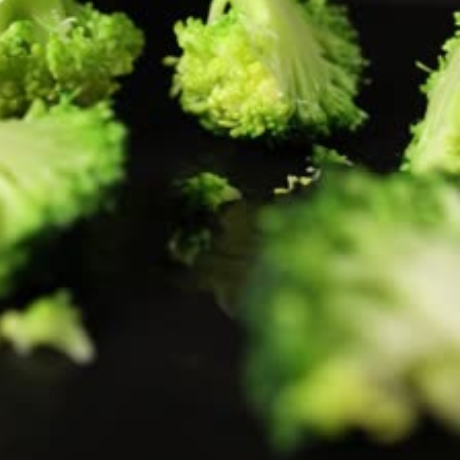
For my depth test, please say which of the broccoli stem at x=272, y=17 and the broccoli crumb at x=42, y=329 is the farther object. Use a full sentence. Comparing the broccoli crumb at x=42, y=329 and the broccoli stem at x=272, y=17, the more distant object is the broccoli stem.
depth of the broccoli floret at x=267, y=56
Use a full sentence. From the viewpoint of this photo, the broccoli floret at x=267, y=56 is 517mm away.
